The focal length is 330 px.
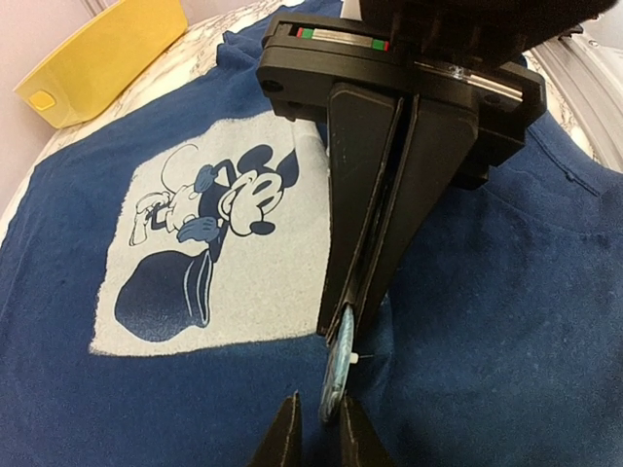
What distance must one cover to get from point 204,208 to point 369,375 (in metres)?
0.142

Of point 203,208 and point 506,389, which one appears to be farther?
point 203,208

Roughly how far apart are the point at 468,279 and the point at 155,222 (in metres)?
0.195

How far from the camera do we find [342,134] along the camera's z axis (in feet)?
0.305

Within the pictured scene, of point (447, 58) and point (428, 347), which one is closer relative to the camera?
point (447, 58)

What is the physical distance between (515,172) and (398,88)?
10.1cm

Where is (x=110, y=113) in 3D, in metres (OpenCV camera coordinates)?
(-0.289, -0.177, 0.372)

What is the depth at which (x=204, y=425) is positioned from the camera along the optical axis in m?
0.127

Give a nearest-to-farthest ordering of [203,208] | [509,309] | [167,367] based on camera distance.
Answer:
[509,309], [167,367], [203,208]

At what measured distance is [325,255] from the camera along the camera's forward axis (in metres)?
0.158

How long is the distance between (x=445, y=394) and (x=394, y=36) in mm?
128

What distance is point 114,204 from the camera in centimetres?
23.7

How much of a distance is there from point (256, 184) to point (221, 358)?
0.345 ft

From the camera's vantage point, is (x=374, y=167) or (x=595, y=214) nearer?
(x=374, y=167)

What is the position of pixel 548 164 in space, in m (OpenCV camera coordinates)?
(0.127, -0.041, 0.147)

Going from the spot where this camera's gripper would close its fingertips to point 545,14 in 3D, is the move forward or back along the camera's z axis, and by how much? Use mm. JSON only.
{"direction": "back", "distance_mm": 55}

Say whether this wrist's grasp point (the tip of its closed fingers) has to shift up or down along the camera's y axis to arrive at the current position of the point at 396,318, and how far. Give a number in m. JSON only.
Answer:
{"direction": "up", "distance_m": 0.020}

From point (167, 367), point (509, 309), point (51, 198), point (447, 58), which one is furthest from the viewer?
point (51, 198)

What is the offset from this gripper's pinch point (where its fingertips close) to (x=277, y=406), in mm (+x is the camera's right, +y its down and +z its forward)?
(-17, 16, 32)

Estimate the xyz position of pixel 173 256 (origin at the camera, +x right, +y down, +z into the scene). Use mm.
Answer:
(-87, 10, 186)

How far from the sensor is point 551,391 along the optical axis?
3.69 inches

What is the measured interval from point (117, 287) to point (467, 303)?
0.203m

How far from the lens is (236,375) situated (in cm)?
13.7

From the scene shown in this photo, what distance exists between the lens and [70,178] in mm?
299

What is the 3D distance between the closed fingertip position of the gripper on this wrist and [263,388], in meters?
0.046

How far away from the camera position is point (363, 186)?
95 millimetres

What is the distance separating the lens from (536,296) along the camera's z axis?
11.6 cm
